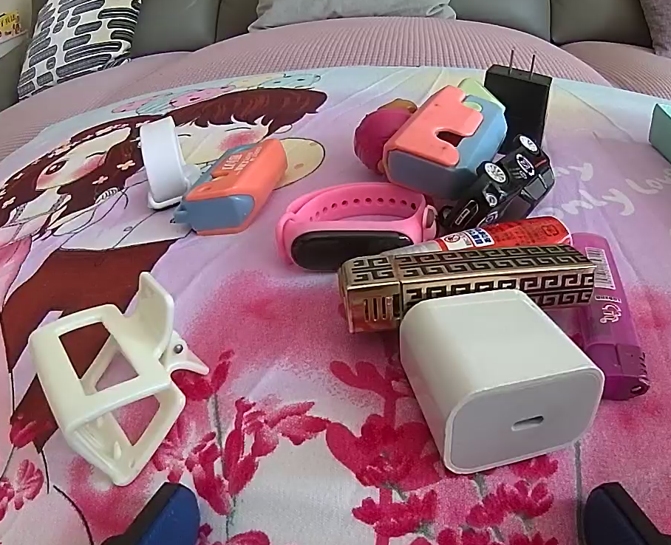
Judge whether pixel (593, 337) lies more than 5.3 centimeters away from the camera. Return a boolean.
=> True
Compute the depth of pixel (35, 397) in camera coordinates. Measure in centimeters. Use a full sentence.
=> Relative to the camera, pixel (35, 397) sits at a depth of 14 centimeters.
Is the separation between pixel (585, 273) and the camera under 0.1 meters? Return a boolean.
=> False
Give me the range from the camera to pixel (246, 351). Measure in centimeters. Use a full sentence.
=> Looking through the camera, pixel (246, 351) is about 14 centimeters away.
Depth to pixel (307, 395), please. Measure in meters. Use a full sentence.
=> Pixel (307, 395) sits 0.13 meters from the camera.
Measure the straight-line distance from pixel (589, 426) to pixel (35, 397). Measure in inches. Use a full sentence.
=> Taking depth into account, pixel (589, 426) and pixel (35, 397) are 7 inches apart.
